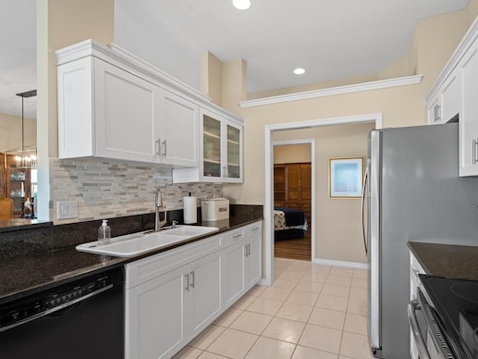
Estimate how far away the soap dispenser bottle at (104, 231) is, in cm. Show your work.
Edge pixels: (104, 219), (104, 243)
Physical size ≈ 17.4 cm
Size in the image = 243 - 219 = 24 px
Focal length ≈ 250 px
Distance = focal length * physical size / size in the image = 250 * 17.4 / 24 = 181.2 cm
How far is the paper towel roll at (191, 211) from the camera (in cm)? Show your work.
Edge pixels: (190, 195), (190, 224)
Physical size ≈ 32.1 cm
Size in the image = 224 - 195 = 29 px
Distance = focal length * physical size / size in the image = 250 * 32.1 / 29 = 276.7 cm
